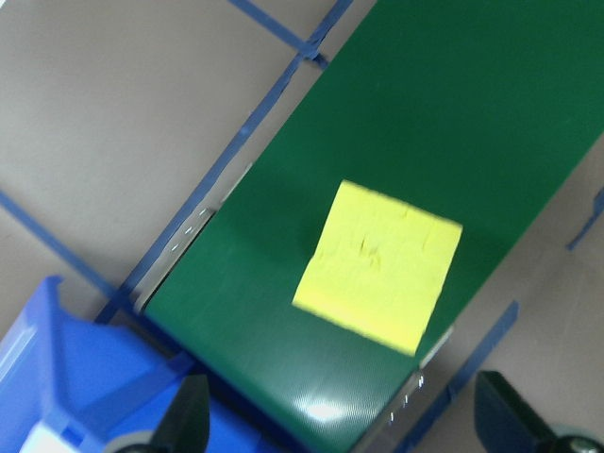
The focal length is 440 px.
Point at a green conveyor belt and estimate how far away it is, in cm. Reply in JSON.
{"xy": [460, 108], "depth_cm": 25.0}
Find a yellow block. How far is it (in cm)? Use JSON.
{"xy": [374, 276], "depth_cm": 22.4}
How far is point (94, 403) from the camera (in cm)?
22.2
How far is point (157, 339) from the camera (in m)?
0.342
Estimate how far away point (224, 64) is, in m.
0.344
